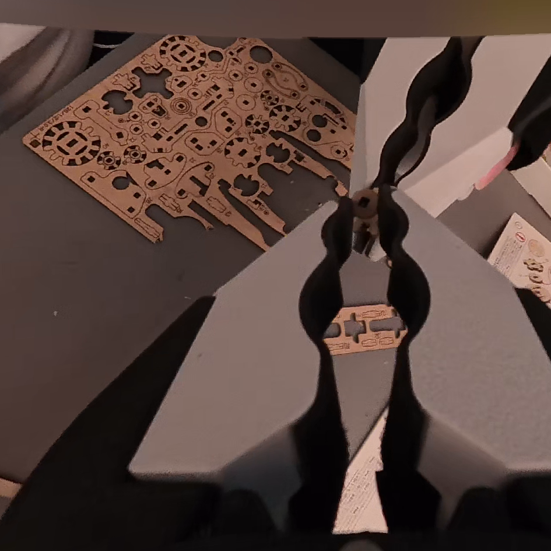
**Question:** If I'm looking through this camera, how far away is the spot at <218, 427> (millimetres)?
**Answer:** 74

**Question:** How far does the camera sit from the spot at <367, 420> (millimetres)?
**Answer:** 286

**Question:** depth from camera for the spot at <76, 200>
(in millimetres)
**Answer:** 304

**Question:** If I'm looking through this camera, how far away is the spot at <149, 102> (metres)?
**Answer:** 0.32

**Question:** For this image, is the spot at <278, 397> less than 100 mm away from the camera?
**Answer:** Yes

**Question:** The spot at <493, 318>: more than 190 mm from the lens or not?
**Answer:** No

